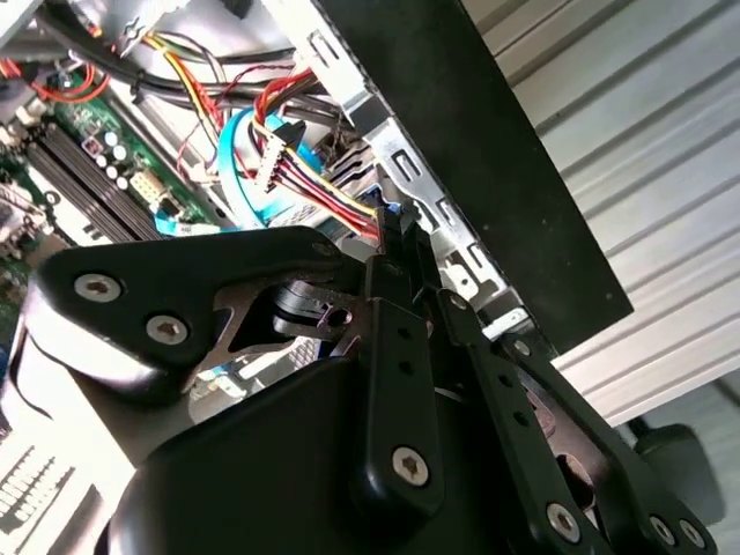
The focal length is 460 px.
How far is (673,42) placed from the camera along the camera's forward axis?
11.81 inches

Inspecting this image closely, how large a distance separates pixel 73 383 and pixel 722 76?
0.41 metres

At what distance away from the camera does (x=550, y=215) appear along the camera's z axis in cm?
16.6

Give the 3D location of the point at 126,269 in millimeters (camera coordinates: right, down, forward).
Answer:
(-42, -1, 80)

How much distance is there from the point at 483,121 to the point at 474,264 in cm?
5.5

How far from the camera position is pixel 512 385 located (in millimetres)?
97

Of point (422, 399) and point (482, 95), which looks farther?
point (482, 95)

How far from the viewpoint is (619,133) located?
327 millimetres

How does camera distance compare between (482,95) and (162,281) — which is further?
(482,95)

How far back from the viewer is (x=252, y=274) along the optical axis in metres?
0.10

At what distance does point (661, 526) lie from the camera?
0.279 feet

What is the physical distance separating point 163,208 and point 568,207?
269 mm

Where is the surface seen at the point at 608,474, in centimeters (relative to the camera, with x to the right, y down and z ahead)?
(5.0, 4.2, 9.5)

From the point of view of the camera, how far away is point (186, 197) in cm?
32.9

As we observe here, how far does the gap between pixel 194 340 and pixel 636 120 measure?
35.2 cm

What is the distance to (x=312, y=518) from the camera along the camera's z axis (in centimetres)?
6.0

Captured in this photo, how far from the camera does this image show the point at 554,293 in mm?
180

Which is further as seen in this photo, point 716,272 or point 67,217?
point 716,272

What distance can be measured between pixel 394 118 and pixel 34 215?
305 mm

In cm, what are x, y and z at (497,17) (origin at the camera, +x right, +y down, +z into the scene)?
(8.4, -16.7, 29.4)

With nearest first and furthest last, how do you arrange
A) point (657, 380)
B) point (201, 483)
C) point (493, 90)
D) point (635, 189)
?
point (201, 483) → point (493, 90) → point (635, 189) → point (657, 380)

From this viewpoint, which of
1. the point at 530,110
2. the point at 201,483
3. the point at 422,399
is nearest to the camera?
the point at 201,483

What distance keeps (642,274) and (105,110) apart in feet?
1.39
